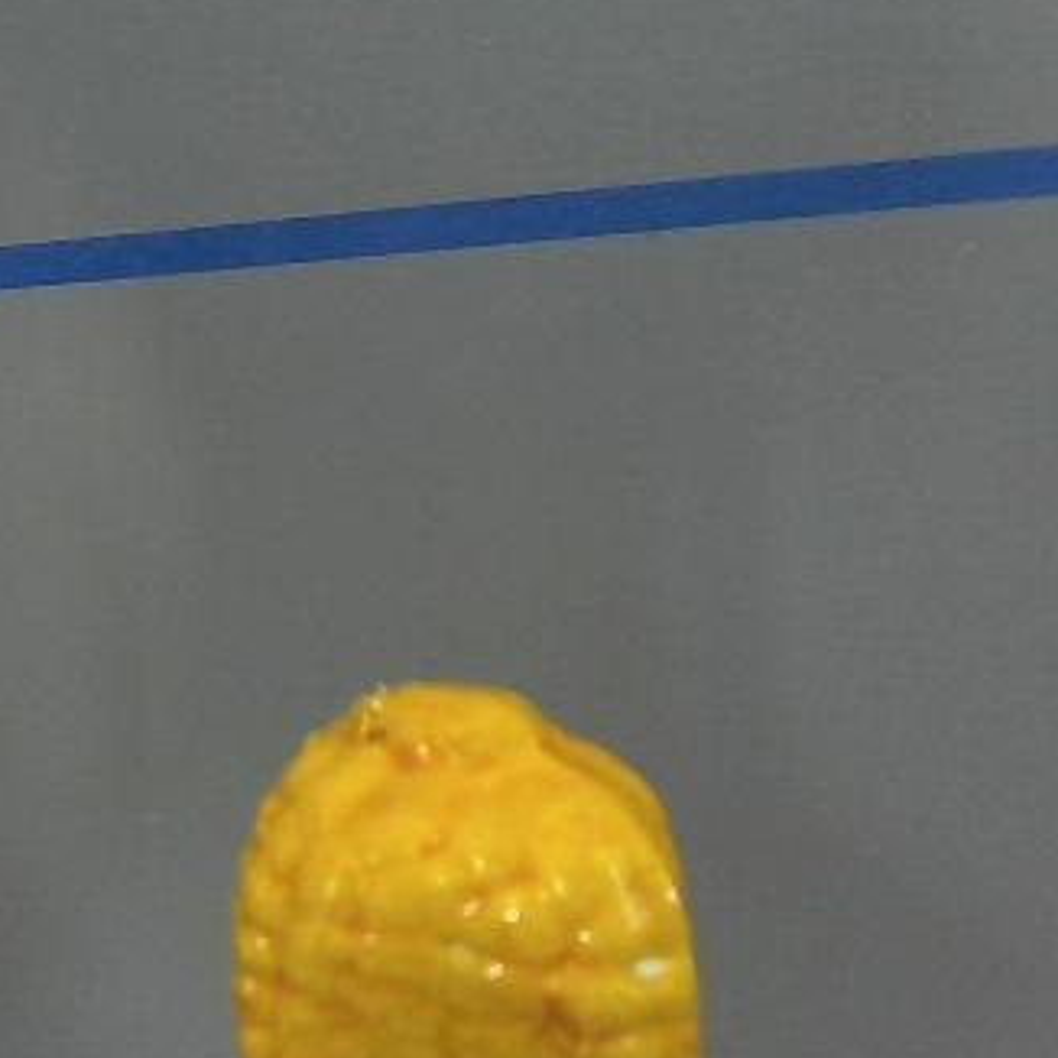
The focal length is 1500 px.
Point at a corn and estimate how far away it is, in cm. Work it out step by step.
Location: (459, 916)
Edge pixels: (238, 902), (679, 902)
Span in the image = 679 − 238 = 441 px
True span ≈ 4.3 cm
Depth = focal length × true span ÷ span in the image = 1500 × 4.3 ÷ 441 = 14.6 cm
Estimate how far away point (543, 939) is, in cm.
13.5
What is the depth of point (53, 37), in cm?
33.9
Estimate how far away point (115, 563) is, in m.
0.338
